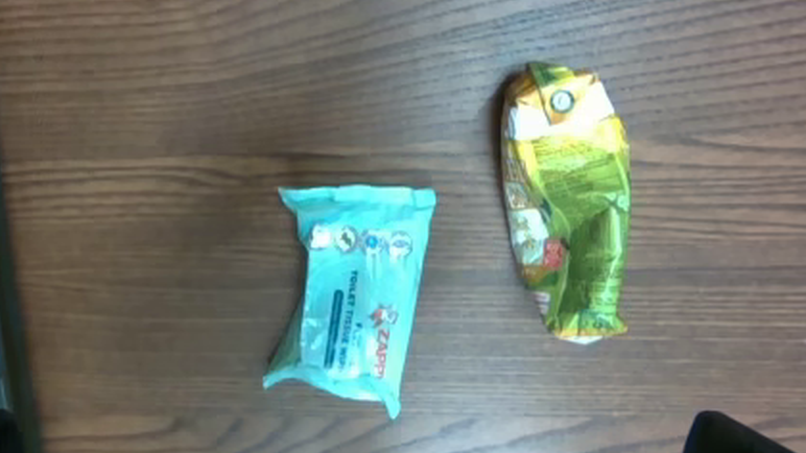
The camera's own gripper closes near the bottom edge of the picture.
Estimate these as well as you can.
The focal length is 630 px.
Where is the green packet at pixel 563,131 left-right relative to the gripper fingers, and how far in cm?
10.3 right
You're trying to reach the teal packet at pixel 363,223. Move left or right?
right
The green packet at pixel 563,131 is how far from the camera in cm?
28.9
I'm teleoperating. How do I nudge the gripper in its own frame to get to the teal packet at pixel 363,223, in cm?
1.2 right, 7.5 down, 23.4 forward
